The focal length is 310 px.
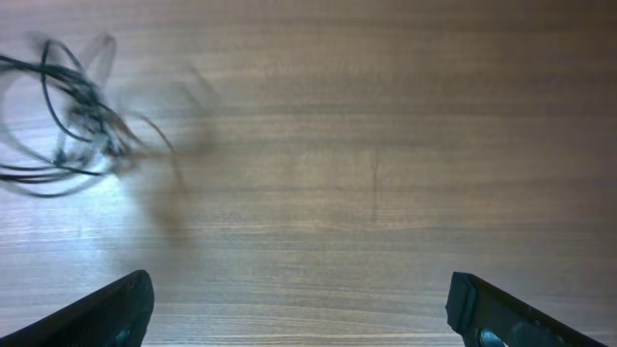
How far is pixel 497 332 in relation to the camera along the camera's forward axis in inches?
2.95

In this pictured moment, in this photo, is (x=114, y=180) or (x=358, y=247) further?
(x=114, y=180)

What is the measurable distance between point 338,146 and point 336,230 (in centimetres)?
10.5

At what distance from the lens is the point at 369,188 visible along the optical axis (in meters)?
0.387

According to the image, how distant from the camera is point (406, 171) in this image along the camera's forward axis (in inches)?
15.30

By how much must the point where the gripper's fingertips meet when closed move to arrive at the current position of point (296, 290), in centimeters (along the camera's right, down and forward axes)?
(-1.0, 10.5, 27.6)

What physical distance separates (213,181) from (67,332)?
0.345m

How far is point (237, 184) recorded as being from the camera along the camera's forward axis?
396 millimetres

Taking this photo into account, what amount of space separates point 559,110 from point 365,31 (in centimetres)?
26.8

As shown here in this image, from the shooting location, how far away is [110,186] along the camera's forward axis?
1.324 feet

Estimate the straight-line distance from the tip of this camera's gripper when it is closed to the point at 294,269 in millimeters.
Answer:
292

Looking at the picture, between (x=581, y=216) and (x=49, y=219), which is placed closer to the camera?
(x=581, y=216)

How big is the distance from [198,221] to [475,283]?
356 mm

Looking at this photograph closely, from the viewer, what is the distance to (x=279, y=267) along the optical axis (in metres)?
0.376

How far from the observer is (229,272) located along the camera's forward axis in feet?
1.240

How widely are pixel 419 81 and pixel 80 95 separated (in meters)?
0.462

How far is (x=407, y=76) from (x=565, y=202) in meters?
0.245

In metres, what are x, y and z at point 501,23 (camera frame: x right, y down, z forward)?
(0.265, -0.201, 0.417)

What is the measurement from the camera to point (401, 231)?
1.235 ft

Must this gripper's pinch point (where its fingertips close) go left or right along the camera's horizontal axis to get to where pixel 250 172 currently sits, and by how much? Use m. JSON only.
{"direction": "left", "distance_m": 0.070}

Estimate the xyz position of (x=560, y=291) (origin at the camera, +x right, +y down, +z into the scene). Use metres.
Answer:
(0.294, 0.137, 0.357)

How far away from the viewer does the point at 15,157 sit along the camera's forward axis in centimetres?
41.7

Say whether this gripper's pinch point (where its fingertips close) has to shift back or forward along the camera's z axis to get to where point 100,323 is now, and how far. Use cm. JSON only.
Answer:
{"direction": "back", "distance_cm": 2.4}

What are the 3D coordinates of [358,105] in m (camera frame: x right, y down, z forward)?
(0.069, -0.088, 0.406)
